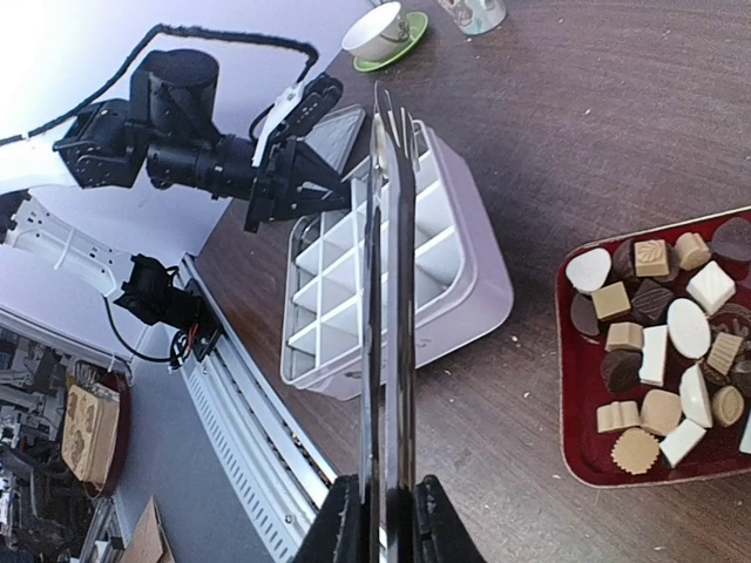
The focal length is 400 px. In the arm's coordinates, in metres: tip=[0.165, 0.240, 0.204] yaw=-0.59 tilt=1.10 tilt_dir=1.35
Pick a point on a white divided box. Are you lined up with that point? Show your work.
White divided box: at (469, 283)
Spot straight below the gripper: (557, 484)
Gap right in the picture ~ -0.007 m
Gap up in the picture ~ 0.111 m
Picture right, in the arm's axes = (cos(yaw), sin(yaw)) = (cos(-0.59), sin(-0.59)) = (0.831, -0.556)
Picture up, in the arm's axes = (-sin(yaw), cos(yaw)) = (0.556, 0.831)
Move = gap right * picture right + gap up * picture up = -0.007 * (0.831, -0.556) + 0.111 * (0.556, 0.831) = (0.056, 0.096) m
Goal = tip + move = (0.165, 0.240) + (0.056, 0.096) = (0.221, 0.336) m
Distance to move = sqrt(0.056**2 + 0.096**2) = 0.111 m
Lined up (within 0.02 m)? 0.111 >= 0.02, so no
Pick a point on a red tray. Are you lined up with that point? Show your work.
Red tray: at (569, 411)
Spot straight below the gripper: (557, 484)
Gap right in the picture ~ 0.019 m
Gap up in the picture ~ 0.047 m
Picture right, in the arm's axes = (cos(yaw), sin(yaw)) = (cos(-0.59), sin(-0.59)) = (0.831, -0.556)
Picture up, in the arm's axes = (-sin(yaw), cos(yaw)) = (0.556, 0.831)
Move = gap right * picture right + gap up * picture up = 0.019 * (0.831, -0.556) + 0.047 * (0.556, 0.831) = (0.042, 0.028) m
Goal = tip + move = (0.165, 0.240) + (0.042, 0.028) = (0.207, 0.268) m
Distance to move = sqrt(0.042**2 + 0.028**2) = 0.050 m
Lined up (within 0.02 m)? 0.050 >= 0.02, so no
